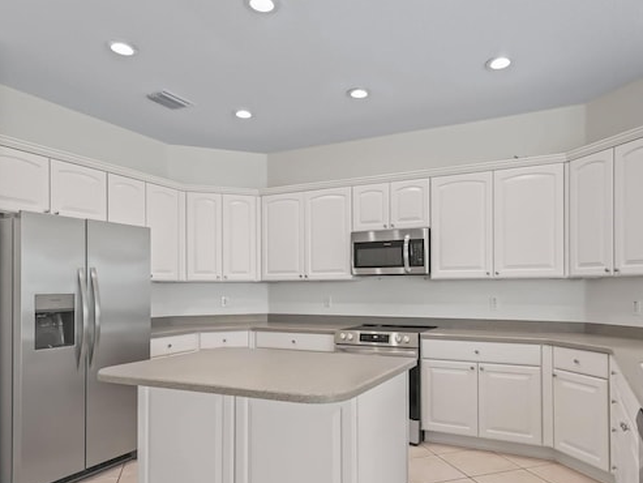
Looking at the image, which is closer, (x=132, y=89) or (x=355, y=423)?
(x=355, y=423)

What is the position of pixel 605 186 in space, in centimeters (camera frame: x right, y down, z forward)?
(192, -37, 298)

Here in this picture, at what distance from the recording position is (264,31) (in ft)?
8.61

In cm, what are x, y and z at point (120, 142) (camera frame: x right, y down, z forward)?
(-180, -88, 430)

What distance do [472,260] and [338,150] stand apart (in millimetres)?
1842

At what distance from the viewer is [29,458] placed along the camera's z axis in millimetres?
2668

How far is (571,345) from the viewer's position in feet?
9.40

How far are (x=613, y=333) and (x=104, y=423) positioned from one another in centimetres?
361

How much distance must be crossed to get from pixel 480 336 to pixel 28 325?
9.70ft

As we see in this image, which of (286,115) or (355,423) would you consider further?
(286,115)

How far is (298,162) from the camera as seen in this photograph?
4.93m

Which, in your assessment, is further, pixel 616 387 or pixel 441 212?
pixel 441 212

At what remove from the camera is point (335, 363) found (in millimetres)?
2172

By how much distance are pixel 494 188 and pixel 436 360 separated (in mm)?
1443

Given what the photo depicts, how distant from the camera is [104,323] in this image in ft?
10.3

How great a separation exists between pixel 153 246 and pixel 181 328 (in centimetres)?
77

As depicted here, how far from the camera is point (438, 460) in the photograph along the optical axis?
10.3 feet

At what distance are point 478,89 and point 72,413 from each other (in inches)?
138

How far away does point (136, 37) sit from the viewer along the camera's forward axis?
2713 mm

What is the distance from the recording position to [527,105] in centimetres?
360

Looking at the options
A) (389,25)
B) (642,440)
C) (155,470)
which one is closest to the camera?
(642,440)

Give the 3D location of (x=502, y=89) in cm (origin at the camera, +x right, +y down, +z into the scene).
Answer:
(132, -110, 331)

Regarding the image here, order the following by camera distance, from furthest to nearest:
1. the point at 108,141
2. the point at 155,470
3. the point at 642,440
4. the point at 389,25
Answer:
the point at 108,141 → the point at 389,25 → the point at 155,470 → the point at 642,440
